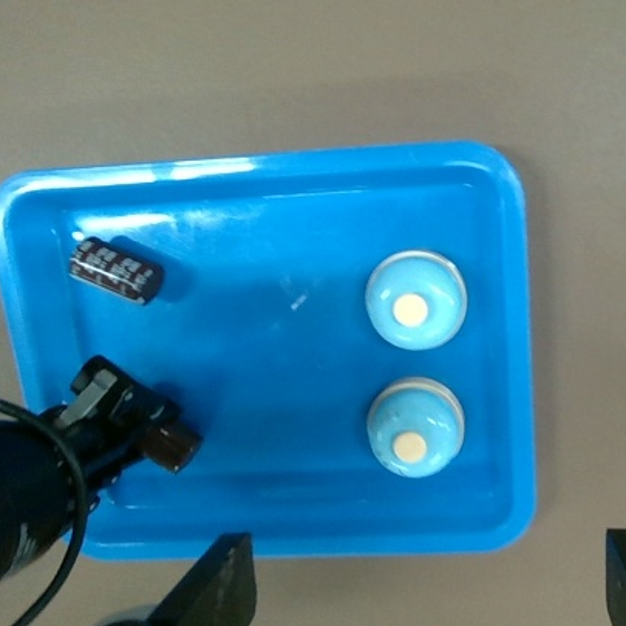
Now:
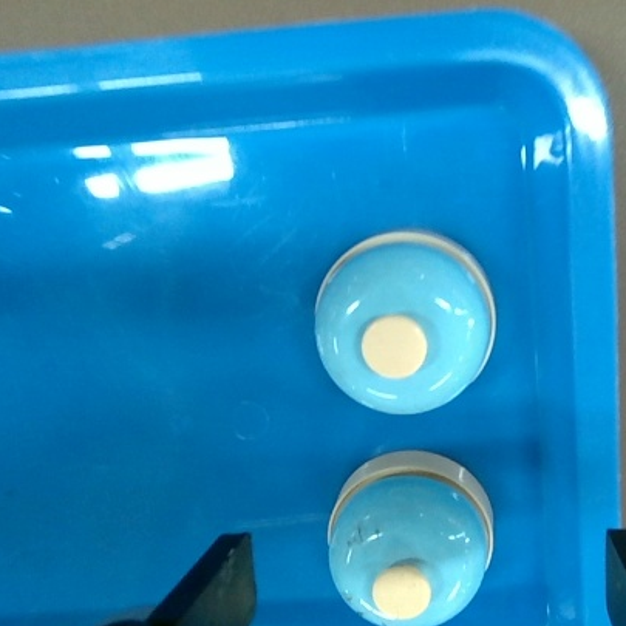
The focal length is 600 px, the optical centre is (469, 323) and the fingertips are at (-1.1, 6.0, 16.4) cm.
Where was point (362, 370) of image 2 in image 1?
[393, 323]
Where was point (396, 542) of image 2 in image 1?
[407, 422]
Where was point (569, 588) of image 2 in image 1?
[506, 462]
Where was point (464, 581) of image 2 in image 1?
[447, 450]
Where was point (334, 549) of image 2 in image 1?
[372, 427]
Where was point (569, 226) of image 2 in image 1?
[502, 250]
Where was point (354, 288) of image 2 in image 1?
[388, 280]
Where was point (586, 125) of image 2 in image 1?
[511, 199]
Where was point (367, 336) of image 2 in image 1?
[396, 304]
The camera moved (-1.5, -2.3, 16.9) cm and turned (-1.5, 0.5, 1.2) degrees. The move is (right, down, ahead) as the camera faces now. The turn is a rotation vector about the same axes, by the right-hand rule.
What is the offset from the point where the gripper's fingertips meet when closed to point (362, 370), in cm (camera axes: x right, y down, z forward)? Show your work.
Match in image 1: (393, 323)
Lens distortion: small
Without the rotation = (393, 323) rotated by (1.5, -0.5, -1.2) degrees = (388, 309)
Shift in y = 309 - 370 = -61 px
Pixels from centre = 309 - 323 = -14 px
Depth = (focal length * move down - pixels from centre * move ahead) / shift = (600 * (-2.3) - (-14) * 16.9) / (-61) = (-1380 - (-236.6)) / (-61) = -1143.4 / (-61) = 18.7 cm
Right of the camera = (x - centre x) * depth / focal length = (362 - 469) * 18.7 / 600 = -3.3 cm
Down from the camera = (y - centre y) * depth / focal length = (370 - 323) * 18.7 / 600 = 1.5 cm
From the fingertips = (right, down, depth) - fingertips = (-3.3, 1.5, 18.7) - (-1.1, 6.0, 16.4) = (-2.2, -4.5, 2.3) cm
Between the fingers? no
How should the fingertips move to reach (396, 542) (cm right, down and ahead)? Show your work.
Match in image 1: (407, 422)
Lens distortion: small
Without the rotation = (407, 422) rotated by (1.5, -0.5, -1.2) degrees = (404, 407)
Shift in y = 407 - 542 = -135 px
Pixels from centre = 407 - 323 = 84 px
Depth = (focal length * move down - pixels from centre * move ahead) / shift = (600 * (-2.3) - 84 * 16.9) / (-135) = (-1380 - 1419.6) / (-135) = -2799.6 / (-135) = 20.7 cm
Right of the camera = (x - centre x) * depth / focal length = (396 - 469) * 20.7 / 600 = -2.5 cm
Down from the camera = (y - centre y) * depth / focal length = (542 - 323) * 20.7 / 600 = 7.6 cm
From the fingertips = (right, down, depth) - fingertips = (-2.5, 7.6, 20.7) - (-1.1, 6.0, 16.4) = (-1.4, 1.6, 4.3) cm
Between the fingers? no
